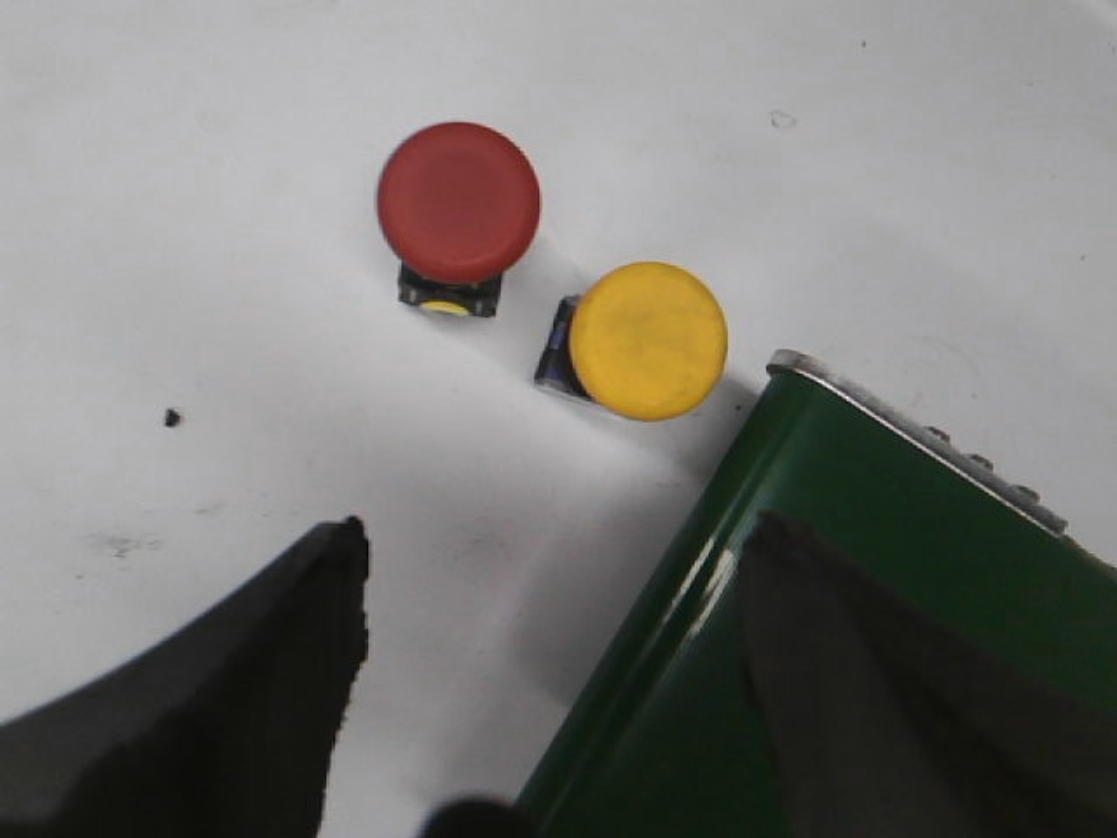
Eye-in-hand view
If you reflected this image in a mirror held along its bottom edge, would the reflection show the red button at (459, 187) to the right or left of the yellow dome-capped push button at (650, 336)?
left
Suppose a toss meant for the yellow dome-capped push button at (650, 336) hit the red button at (459, 187) instead. Did it go wide to the right or left of the target, as seen by the camera?
left
